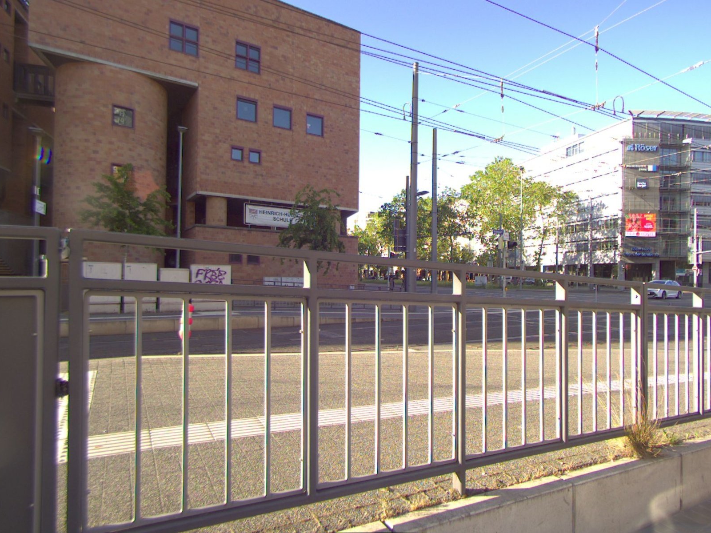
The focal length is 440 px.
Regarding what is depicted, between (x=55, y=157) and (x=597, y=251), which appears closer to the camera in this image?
(x=55, y=157)

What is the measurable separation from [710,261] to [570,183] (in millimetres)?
23707

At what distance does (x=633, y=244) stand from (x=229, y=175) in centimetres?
5997

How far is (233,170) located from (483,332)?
2359cm

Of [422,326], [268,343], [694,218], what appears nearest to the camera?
[268,343]

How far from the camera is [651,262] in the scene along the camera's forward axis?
6465cm

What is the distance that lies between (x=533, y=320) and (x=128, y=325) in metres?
10.9

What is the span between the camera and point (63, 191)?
25786mm

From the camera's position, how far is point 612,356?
239 inches

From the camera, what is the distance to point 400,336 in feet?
31.5

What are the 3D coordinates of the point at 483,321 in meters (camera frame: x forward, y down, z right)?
(12.80, 1.57, 3.81)

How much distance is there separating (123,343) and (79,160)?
854 inches

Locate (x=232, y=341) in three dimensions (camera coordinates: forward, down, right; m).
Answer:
(8.84, 1.44, -2.45)

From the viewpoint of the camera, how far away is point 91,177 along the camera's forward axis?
25.7 m

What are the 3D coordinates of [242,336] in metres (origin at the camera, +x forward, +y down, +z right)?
(9.43, 1.43, -2.39)

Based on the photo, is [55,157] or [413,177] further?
[55,157]

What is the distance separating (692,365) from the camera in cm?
557

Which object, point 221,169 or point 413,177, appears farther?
point 221,169

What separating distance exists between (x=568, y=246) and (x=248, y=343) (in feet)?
254

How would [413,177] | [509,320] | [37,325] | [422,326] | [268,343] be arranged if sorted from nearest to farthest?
1. [268,343]
2. [37,325]
3. [422,326]
4. [509,320]
5. [413,177]

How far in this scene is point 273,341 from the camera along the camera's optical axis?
28.5ft

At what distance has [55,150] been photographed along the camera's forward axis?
26110mm

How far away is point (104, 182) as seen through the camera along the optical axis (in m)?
21.0
